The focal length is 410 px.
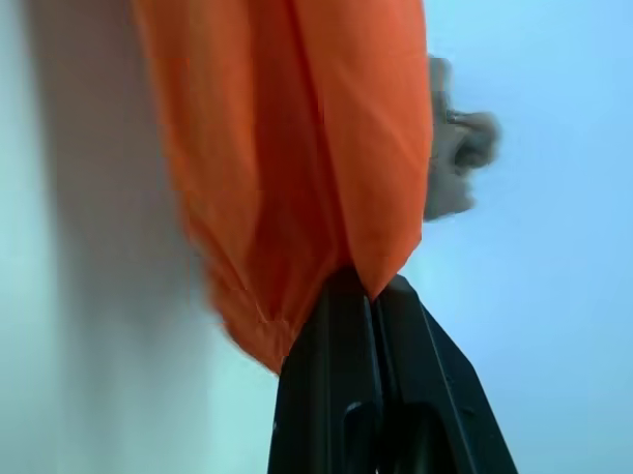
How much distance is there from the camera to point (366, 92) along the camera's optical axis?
0.074 metres

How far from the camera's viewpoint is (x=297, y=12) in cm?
7.6

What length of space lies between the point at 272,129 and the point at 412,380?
0.058 metres

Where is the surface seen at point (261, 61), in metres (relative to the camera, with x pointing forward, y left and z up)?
(0.085, 0.011, 0.037)

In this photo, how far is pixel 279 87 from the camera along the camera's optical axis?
85 millimetres

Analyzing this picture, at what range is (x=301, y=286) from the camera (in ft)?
0.312

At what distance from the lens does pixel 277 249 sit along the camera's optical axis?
3.84 inches

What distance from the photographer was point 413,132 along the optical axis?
7.8 cm

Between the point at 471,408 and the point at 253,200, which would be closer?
the point at 471,408

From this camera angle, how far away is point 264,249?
9.9 cm

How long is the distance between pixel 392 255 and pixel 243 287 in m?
0.046

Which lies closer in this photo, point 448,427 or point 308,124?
point 448,427

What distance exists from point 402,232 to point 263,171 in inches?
1.34

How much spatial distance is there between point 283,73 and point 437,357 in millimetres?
62

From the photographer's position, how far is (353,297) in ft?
0.240

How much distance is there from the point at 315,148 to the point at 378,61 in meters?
0.021

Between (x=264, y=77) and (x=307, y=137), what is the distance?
16 millimetres

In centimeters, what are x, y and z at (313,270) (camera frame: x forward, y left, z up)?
(9.1, 0.1, -0.8)

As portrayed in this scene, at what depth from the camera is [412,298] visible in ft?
0.244

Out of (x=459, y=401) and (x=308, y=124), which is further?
(x=308, y=124)

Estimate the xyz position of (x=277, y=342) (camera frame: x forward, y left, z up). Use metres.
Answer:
(0.111, 0.011, -0.029)
